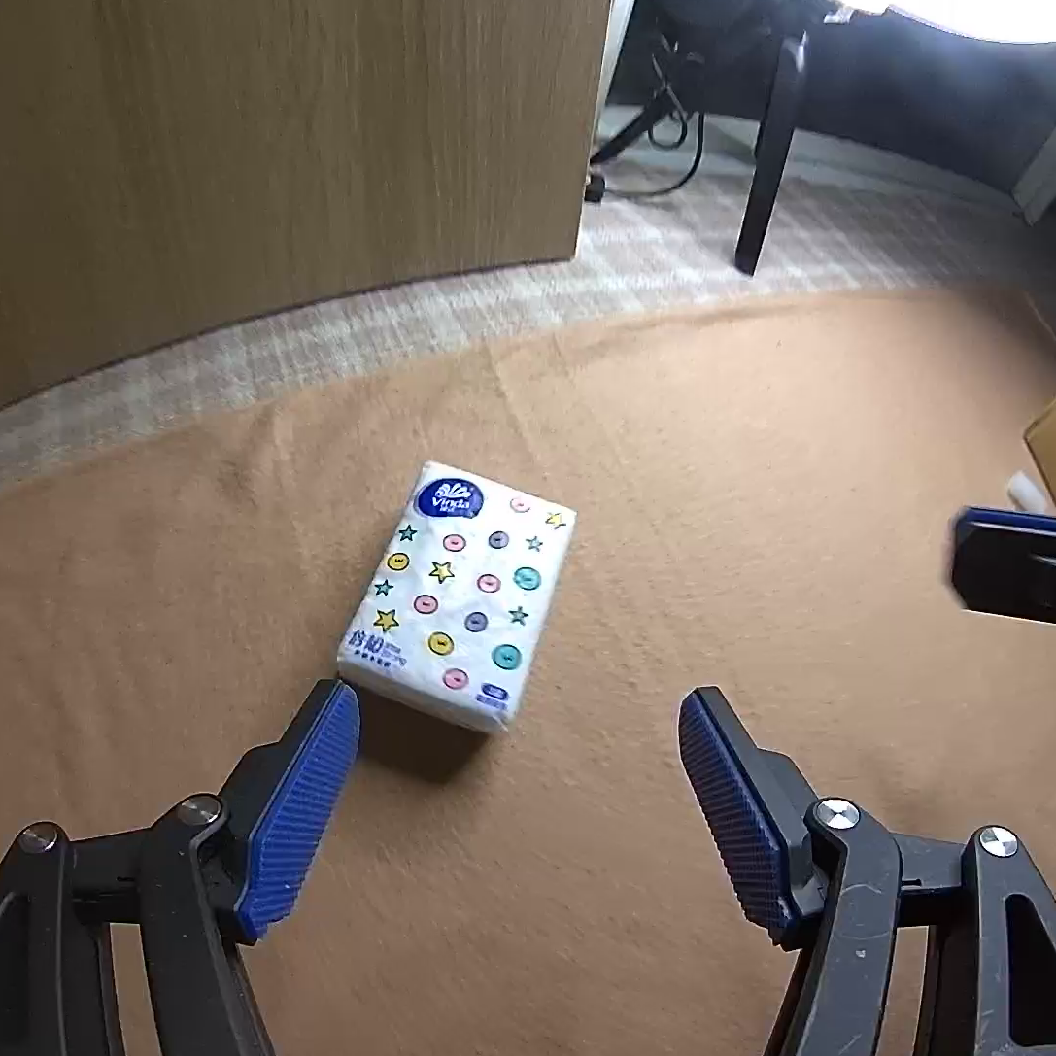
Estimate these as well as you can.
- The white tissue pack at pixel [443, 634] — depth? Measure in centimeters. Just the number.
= 17.3
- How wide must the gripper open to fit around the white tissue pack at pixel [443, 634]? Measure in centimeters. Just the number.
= 5.4
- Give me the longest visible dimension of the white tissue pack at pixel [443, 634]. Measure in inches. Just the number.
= 3.1
